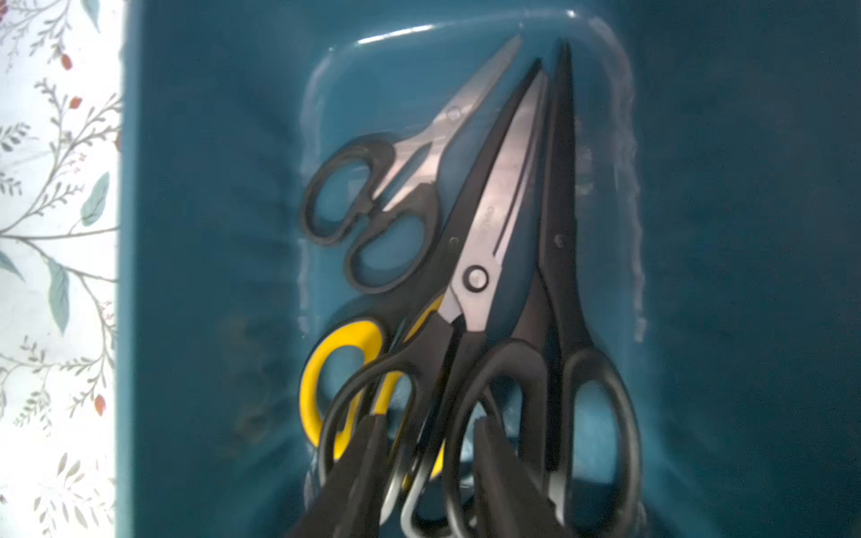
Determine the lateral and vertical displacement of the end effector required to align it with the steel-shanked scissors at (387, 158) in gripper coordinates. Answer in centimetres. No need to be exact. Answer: left by 2 and up by 7
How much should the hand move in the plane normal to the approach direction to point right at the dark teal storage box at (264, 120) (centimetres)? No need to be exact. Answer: left by 7 and up by 8
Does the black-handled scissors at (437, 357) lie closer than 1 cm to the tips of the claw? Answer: No.
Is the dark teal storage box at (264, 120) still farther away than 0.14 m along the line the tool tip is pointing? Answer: No.
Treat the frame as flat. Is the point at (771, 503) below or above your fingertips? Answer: Below.
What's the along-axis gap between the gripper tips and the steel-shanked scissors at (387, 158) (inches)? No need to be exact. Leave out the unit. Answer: 3
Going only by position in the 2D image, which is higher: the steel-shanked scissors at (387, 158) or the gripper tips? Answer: The steel-shanked scissors at (387, 158).
